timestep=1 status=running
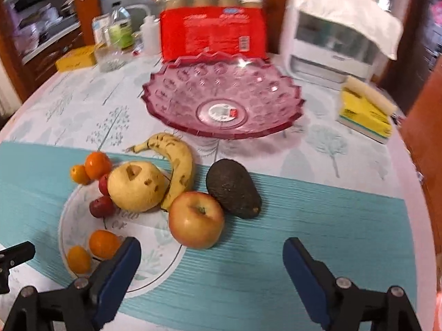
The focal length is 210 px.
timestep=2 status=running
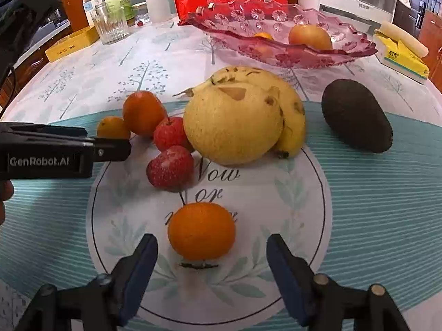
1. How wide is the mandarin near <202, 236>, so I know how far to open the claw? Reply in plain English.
Something like 1.5 inches.
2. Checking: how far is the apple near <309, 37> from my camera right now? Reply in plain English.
I'd estimate 8.2 inches.
